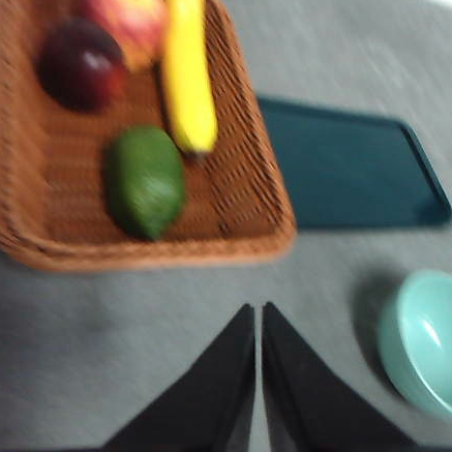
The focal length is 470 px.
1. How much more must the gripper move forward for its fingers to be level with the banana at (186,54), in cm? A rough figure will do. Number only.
32
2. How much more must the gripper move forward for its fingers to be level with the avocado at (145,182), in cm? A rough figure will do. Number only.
19
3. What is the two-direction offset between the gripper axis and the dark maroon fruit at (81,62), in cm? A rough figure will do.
left: 13; up: 5
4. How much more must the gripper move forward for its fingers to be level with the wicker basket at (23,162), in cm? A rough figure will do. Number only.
17
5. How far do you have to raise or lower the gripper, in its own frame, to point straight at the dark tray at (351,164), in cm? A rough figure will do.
down: 7
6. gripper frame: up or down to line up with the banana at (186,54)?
up
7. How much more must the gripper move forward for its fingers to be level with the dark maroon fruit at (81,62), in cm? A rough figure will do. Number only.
24
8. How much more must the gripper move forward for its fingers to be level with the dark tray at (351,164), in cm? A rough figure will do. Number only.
40
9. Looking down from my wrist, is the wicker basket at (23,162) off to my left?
yes
